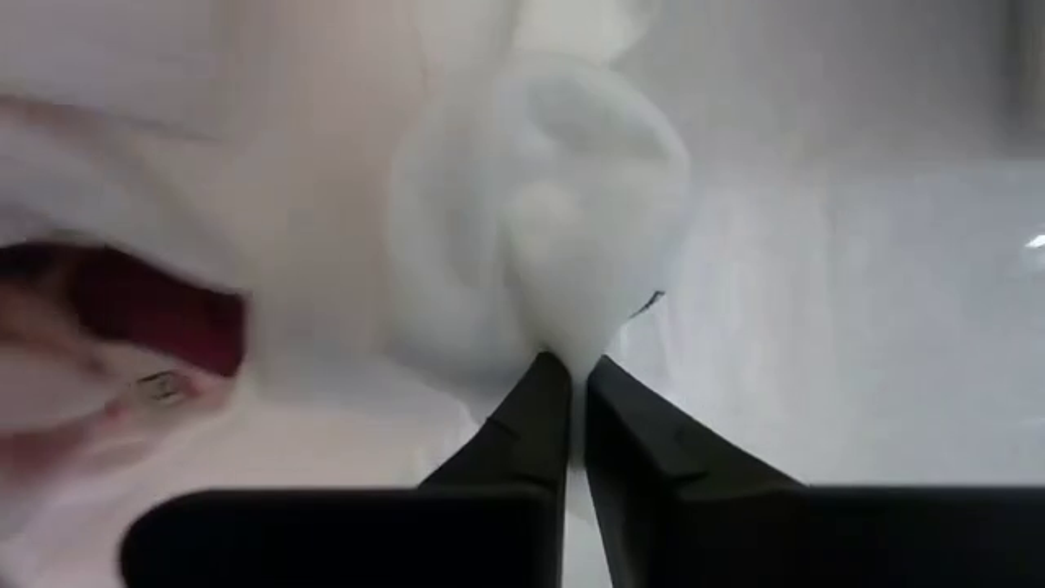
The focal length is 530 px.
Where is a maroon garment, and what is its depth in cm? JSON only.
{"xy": [139, 307], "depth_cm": 14.5}
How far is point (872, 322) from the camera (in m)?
0.20
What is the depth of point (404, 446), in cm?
17.7
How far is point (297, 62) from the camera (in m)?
0.15
